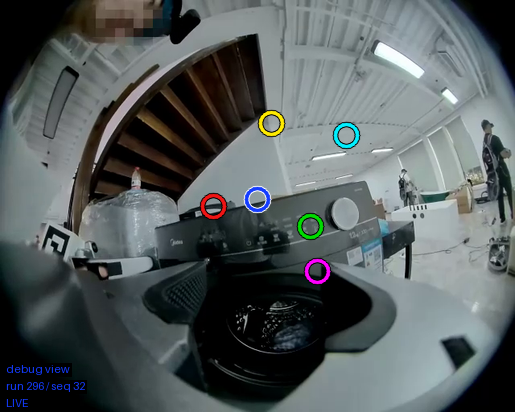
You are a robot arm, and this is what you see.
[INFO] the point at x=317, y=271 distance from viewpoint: 21 cm
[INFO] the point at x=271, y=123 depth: 183 cm
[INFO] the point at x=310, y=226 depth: 22 cm
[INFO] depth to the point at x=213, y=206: 117 cm
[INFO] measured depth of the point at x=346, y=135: 264 cm
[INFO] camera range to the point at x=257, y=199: 170 cm
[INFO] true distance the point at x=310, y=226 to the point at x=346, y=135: 381 cm
